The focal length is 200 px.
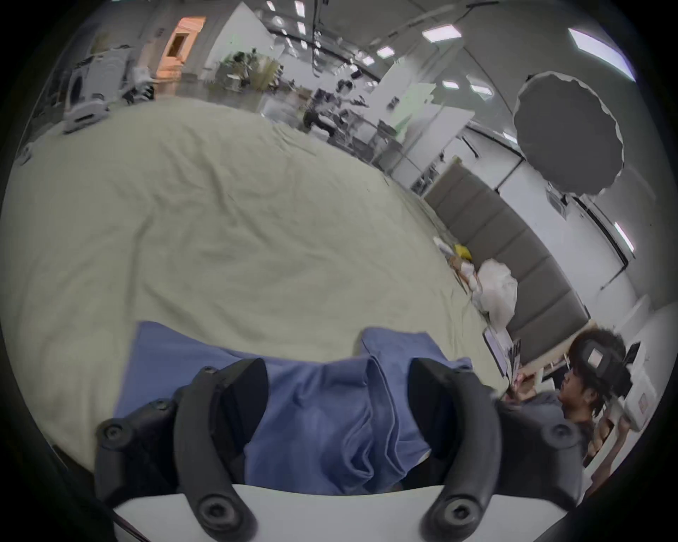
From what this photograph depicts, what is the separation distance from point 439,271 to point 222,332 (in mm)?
571

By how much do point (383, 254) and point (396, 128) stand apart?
12.553ft

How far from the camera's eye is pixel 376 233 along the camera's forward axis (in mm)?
474

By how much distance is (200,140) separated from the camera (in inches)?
13.11

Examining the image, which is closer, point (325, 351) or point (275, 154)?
point (325, 351)

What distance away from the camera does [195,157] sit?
289mm

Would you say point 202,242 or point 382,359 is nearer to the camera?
point 202,242

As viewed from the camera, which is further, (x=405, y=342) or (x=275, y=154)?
(x=275, y=154)

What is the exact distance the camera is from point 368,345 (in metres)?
0.245

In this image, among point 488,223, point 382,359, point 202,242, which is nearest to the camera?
point 202,242

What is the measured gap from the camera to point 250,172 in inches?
13.81

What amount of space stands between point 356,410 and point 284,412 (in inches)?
3.07

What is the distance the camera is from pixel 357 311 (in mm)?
280

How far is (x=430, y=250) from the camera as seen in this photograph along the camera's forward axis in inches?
24.68

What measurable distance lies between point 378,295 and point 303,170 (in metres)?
0.386

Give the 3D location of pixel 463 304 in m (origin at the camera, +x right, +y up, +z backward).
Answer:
(0.371, -0.099, -0.520)

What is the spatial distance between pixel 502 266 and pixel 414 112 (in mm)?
3763

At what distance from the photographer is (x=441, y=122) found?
7.570 ft

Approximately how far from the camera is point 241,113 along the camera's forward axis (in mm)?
612

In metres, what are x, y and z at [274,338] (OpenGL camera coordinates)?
(-0.067, -0.069, -0.192)

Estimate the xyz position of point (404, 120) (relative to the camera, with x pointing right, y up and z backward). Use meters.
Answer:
(1.218, 2.815, -2.904)

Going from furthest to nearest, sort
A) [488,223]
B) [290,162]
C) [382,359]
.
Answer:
[488,223] > [290,162] > [382,359]

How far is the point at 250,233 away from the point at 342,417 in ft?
0.833
